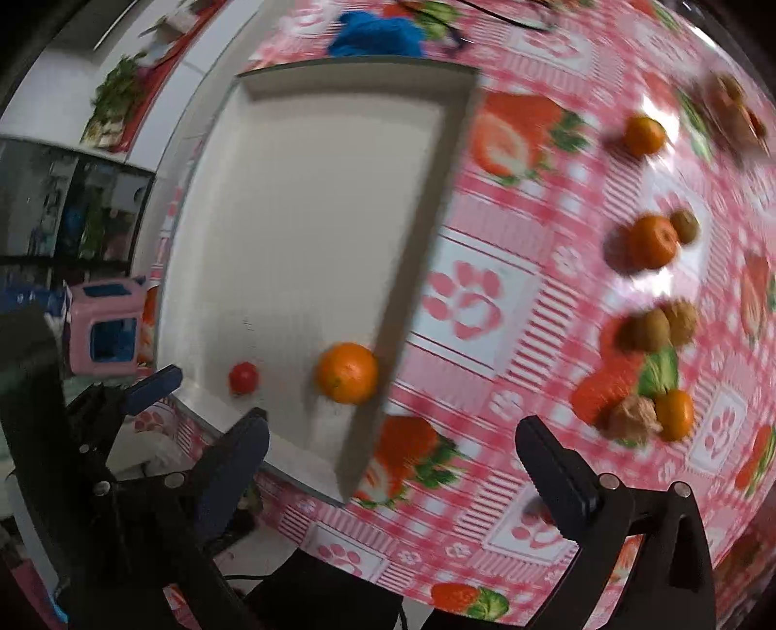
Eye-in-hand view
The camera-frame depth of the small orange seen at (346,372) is 16.3 centimeters.
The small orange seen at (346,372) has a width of 3.5 centimeters.
